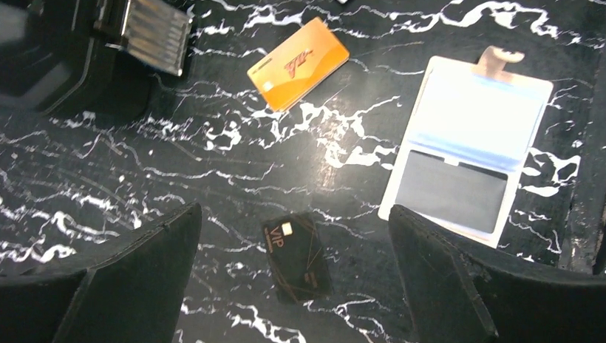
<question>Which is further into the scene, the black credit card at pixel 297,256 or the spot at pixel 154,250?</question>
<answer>I think the black credit card at pixel 297,256.</answer>
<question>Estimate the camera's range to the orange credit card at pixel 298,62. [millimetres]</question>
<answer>Looks like 322 millimetres.</answer>
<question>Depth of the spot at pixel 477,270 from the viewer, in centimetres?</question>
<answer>About 7.8 centimetres.</answer>
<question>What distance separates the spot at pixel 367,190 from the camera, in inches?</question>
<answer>12.2 inches from the camera.</answer>
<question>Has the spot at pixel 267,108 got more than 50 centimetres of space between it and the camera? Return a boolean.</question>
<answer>false</answer>
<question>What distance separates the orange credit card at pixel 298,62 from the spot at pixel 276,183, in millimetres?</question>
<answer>Just about 124 millimetres.</answer>
